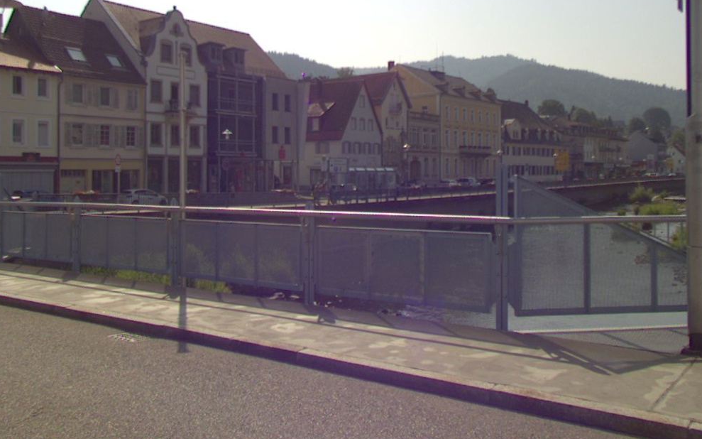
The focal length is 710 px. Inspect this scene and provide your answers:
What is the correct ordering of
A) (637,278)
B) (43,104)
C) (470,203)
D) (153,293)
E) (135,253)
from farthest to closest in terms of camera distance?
(470,203)
(43,104)
(153,293)
(135,253)
(637,278)

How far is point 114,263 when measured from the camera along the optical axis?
9921 mm

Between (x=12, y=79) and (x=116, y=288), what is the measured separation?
25.3 m

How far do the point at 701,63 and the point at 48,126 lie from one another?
4907 centimetres

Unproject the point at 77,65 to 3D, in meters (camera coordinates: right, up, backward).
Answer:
(-20.24, 10.96, -50.56)

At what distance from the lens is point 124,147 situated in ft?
176

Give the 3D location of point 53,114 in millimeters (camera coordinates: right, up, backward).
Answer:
(-20940, 7138, -48302)

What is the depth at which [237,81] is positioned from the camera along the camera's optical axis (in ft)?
211

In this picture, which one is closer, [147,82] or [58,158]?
[58,158]

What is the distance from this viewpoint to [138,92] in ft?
179

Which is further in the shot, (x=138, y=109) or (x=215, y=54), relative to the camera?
(x=215, y=54)

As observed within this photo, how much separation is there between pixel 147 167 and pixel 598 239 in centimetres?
5324

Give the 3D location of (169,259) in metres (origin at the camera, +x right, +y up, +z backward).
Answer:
(-2.36, -0.51, -9.18)

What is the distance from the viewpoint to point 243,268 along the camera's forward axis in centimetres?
841

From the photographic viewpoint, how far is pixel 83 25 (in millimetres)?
55332

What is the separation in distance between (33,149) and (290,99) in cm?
2943

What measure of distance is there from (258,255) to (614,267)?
385 cm

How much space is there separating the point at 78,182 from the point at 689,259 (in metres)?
49.8

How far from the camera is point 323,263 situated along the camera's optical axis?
770 centimetres

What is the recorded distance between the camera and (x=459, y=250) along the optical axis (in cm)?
681

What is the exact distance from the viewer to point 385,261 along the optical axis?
7283mm

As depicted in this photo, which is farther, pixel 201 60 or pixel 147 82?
pixel 201 60

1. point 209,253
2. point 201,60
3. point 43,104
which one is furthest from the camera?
point 201,60
